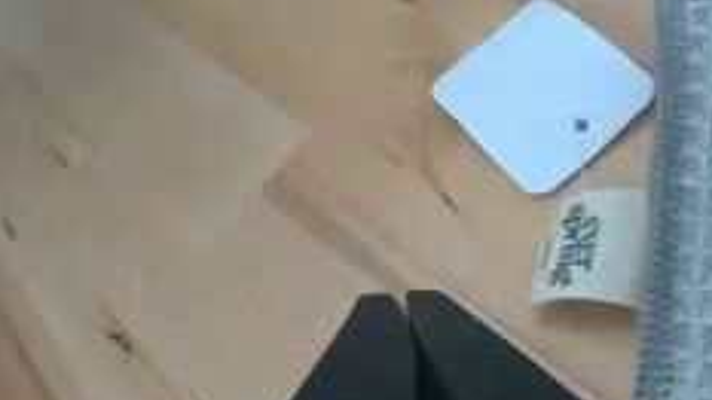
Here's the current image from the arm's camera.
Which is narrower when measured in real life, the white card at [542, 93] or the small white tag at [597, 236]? The small white tag.
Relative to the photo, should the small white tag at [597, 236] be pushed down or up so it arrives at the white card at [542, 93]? Up.
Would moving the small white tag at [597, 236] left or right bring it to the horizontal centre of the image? Left.
